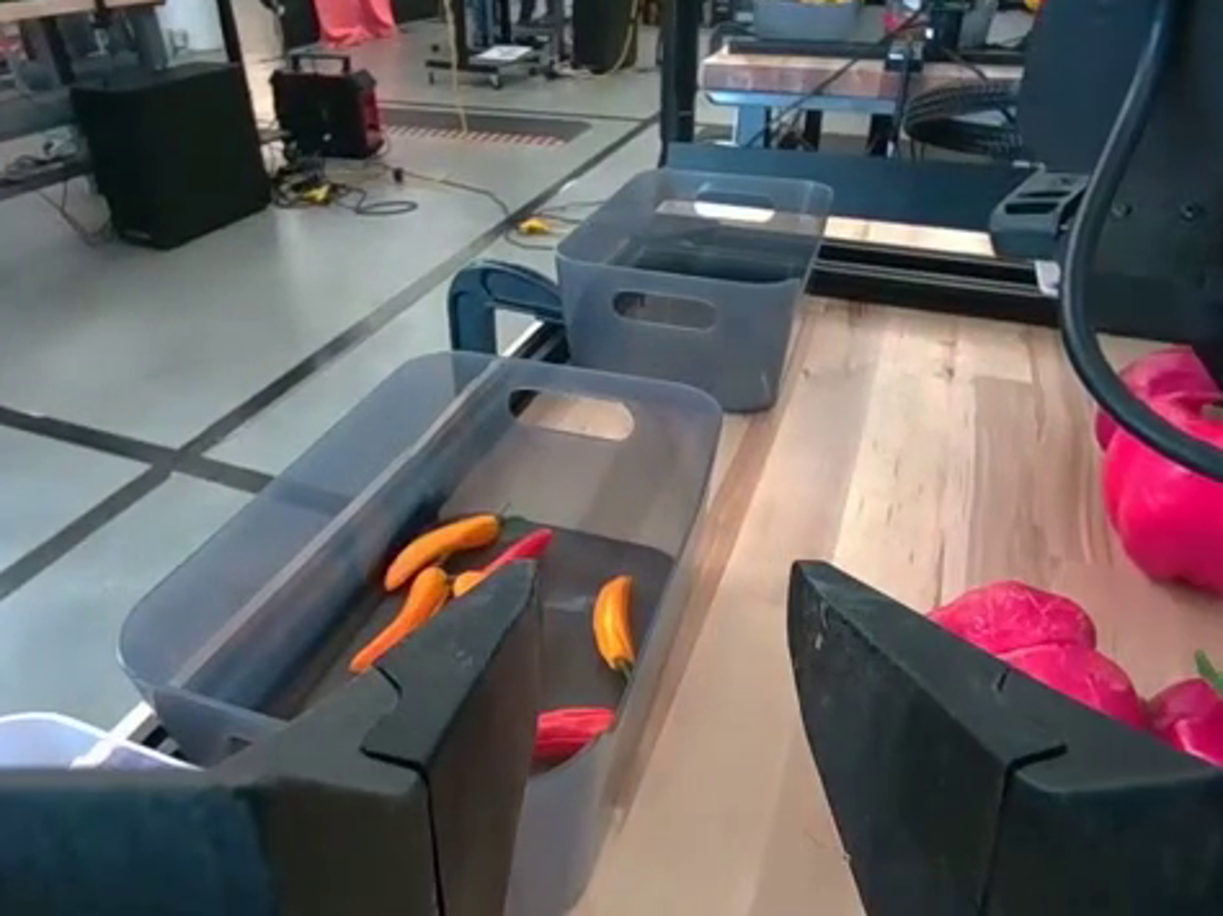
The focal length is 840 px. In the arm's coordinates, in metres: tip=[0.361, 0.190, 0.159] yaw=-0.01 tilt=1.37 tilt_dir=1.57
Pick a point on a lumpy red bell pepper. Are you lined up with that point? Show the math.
Lumpy red bell pepper: at (1025, 623)
Going straight down, the gripper lands: below the image
Error right in the image ≈ 0.115 m
Error up in the image ≈ 0.108 m
Image right, in the arm's axes = (cos(yaw), sin(yaw)) = (cos(-0.01), sin(-0.01)) = (1.000, -0.010)
Image up, in the arm's axes = (-sin(yaw), cos(yaw)) = (0.010, 1.000)
Move = error right * image right + error up * image up = 0.115 * (1.000, -0.010) + 0.108 * (0.010, 1.000) = (0.116, 0.107) m
New position = tip + move = (0.361, 0.190) + (0.116, 0.107) = (0.477, 0.297) m
Length of the move = sqrt(0.116^2 + 0.107^2) = 0.158 m
Lined up (within 0.02 m)? 0.158 >= 0.02, so no
